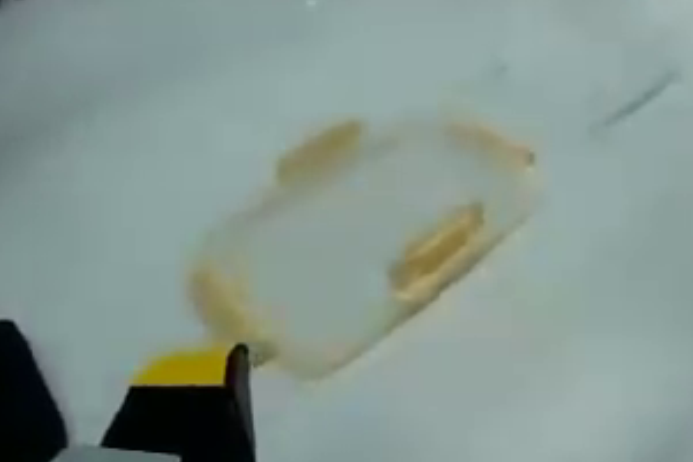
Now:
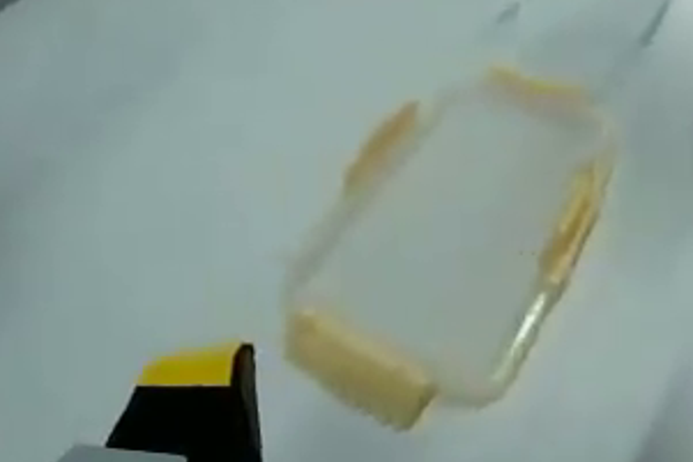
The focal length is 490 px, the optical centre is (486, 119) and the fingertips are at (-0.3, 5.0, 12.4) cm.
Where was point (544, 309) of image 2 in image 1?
[396, 318]
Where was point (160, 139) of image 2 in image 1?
[175, 108]
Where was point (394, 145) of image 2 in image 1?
[339, 154]
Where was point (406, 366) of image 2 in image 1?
[263, 330]
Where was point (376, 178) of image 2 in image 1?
[312, 177]
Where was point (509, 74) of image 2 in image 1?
[472, 120]
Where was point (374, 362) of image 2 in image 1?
[243, 320]
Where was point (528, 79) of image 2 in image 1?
[485, 127]
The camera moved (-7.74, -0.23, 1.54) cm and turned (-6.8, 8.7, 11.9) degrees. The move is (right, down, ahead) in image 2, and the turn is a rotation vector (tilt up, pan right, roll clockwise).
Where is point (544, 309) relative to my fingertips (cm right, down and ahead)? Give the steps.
Match in image 1: (396, 318)
Lens distortion: significant, but it mostly cancels in the depth
Corrected for the turn = (396, 318) rotated by (6.8, -8.7, -11.9) degrees = (360, 280)
Parallax in x = 360 - 544 = -184 px
Pixels from centre = 360 - 486 = -126 px
Depth = (focal length * move right - pixels from centre * move ahead) / parallax = (490 * (-7.74) - (-126) * 1.54) / (-184) = (-3792.6 - (-194.04)) / (-184) = -3598.56 / (-184) = 19.6 cm
Right of the camera ~ 2.5 cm
Down from the camera ~ 8.1 cm
Offset = (right, down, depth) - fingertips = (2.5, 8.1, 19.6) - (-0.3, 5.0, 12.4) = (2.8, 3.1, 7.2) cm
Is that point where the fingertips would close? no
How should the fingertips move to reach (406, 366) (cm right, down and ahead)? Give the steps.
Match in image 1: (263, 330)
Lens distortion: too large to triangulate
Depth by eye ~ 16.3 cm
Right of the camera ~ -3.0 cm
Down from the camera ~ 9.2 cm
Offset = (right, down, depth) - fingertips = (-3.0, 9.2, 16.3) - (-0.3, 5.0, 12.4) = (-2.7, 4.2, 3.9) cm
Is that point where the fingertips would close? no
